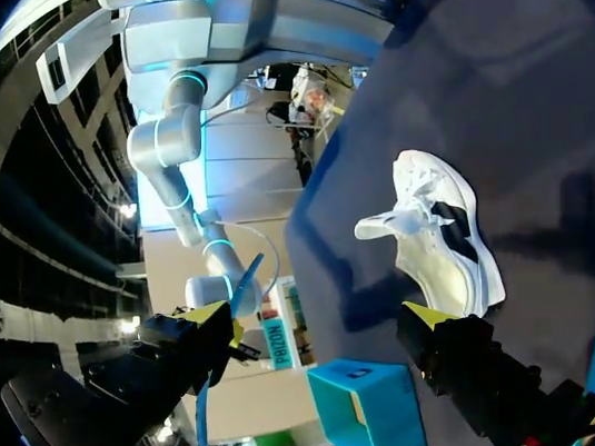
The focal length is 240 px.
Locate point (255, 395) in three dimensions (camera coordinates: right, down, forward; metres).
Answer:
(-0.492, 1.838, 1.995)

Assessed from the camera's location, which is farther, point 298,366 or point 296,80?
point 296,80

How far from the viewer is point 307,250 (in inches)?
36.64

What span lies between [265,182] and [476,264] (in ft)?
8.32

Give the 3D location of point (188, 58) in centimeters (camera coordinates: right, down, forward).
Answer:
(-28.8, -41.1, 44.2)

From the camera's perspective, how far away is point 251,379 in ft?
6.72

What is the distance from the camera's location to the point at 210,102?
67.7cm

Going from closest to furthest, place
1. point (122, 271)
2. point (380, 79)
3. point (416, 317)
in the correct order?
1. point (416, 317)
2. point (380, 79)
3. point (122, 271)

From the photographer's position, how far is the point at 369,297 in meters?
0.55

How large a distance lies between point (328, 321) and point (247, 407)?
208.7cm

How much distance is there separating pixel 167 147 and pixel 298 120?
7.646 feet

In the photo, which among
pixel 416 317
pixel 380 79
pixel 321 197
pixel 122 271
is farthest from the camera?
pixel 122 271

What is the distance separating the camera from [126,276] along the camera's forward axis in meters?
4.88

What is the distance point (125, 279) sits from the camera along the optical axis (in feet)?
16.56

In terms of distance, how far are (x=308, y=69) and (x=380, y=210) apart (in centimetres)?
222.8

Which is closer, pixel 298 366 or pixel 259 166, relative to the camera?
pixel 298 366

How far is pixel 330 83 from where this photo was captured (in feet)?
6.76

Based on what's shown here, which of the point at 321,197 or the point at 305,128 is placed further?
the point at 305,128

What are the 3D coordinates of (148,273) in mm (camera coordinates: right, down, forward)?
(-1463, 490, 1930)

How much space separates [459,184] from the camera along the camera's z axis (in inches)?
10.78

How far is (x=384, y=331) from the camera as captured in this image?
0.50 metres

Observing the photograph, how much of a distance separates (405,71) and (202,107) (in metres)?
0.63

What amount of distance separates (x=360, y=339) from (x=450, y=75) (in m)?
0.67
